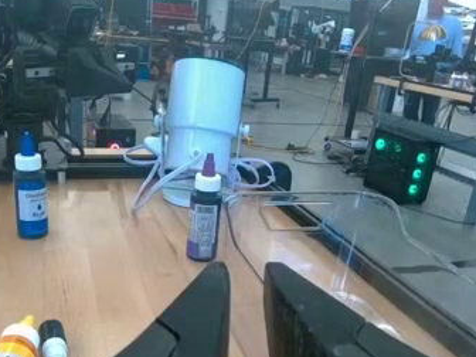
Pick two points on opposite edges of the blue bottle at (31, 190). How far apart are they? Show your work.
Physical size ≈ 11.7 cm
Edges: (31, 133), (31, 238)
Size in pixels = 238 - 133 = 105 px
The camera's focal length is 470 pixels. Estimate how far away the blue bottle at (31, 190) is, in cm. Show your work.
Distance from the camera = focal length * physical size / size in pixels = 470 * 11.7 / 105 = 52.4 cm
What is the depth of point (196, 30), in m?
4.48
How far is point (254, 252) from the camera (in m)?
0.55
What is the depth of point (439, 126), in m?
3.60
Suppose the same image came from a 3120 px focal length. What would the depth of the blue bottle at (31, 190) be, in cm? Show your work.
Distance from the camera = focal length * physical size / size in pixels = 3120 * 11.7 / 105 = 347.7 cm
